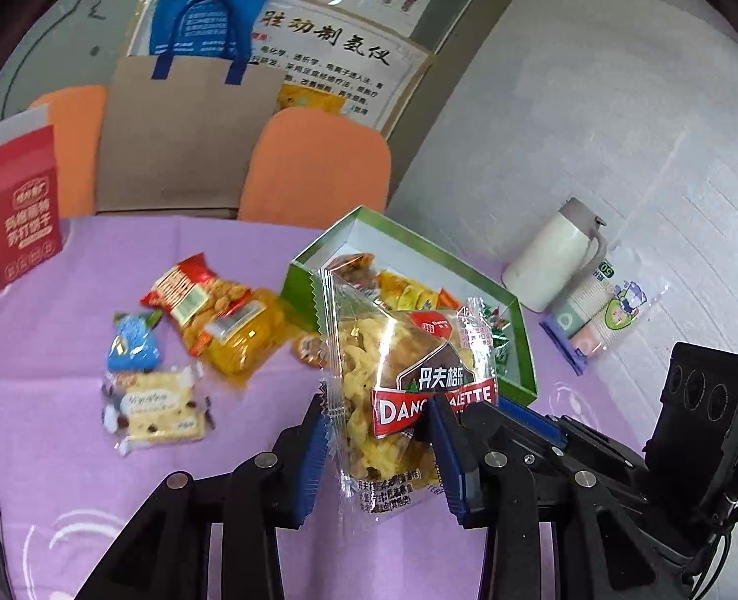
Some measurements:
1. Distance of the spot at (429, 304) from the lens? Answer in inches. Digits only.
12.5
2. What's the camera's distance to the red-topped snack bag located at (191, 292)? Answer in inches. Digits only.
9.4
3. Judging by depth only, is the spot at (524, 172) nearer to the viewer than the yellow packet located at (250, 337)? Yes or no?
no
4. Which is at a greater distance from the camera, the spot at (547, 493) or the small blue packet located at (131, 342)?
small blue packet located at (131, 342)
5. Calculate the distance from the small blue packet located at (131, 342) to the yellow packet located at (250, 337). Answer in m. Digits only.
0.105
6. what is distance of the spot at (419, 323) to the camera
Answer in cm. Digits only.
14.0
